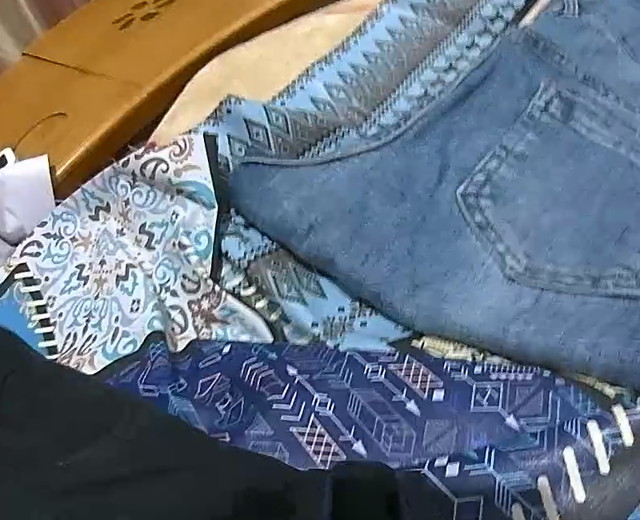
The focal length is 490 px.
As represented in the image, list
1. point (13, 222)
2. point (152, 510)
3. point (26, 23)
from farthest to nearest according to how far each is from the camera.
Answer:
1. point (26, 23)
2. point (13, 222)
3. point (152, 510)

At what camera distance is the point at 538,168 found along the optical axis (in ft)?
0.771

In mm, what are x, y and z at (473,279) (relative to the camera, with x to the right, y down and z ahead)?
(64, 7, 203)

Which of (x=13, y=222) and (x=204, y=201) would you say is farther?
(x=13, y=222)

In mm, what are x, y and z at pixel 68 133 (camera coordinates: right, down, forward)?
(-212, -117, 376)

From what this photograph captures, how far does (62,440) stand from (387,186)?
182 millimetres

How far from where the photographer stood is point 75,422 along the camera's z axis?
14.5 cm

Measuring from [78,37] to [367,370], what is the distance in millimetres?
550

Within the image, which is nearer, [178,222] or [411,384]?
[411,384]

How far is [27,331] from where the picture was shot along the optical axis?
24.3cm

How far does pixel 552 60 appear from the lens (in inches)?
10.45

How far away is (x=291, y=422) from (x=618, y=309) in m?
0.131

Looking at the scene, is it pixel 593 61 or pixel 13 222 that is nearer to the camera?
pixel 593 61

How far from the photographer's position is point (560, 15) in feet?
0.910

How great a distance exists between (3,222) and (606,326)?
39.0 cm

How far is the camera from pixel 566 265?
0.640 ft

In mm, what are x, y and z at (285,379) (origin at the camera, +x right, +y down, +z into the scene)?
(-12, 40, 162)

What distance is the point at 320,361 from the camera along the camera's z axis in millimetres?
166

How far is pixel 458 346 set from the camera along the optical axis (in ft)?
0.612

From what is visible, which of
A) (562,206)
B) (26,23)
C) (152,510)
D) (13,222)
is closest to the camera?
(152,510)

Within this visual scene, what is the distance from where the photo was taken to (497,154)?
0.245m

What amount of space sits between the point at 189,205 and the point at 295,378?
0.389 ft

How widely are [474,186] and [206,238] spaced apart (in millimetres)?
132
